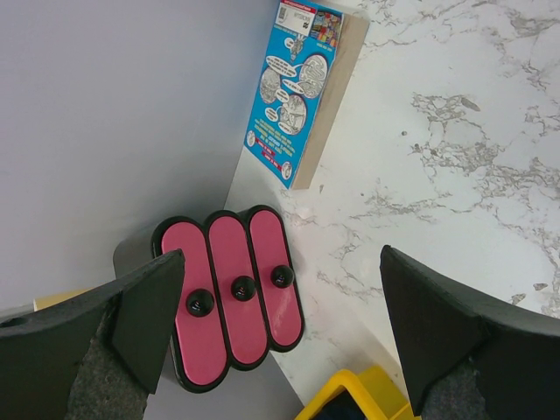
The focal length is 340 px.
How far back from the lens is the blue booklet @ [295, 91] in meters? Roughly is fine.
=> roughly 0.40m
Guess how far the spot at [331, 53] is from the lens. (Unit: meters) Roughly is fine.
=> roughly 0.35m
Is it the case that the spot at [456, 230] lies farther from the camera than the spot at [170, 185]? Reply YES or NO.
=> NO
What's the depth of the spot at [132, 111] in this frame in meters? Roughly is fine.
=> roughly 0.40m
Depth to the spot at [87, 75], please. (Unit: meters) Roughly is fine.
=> roughly 0.35m
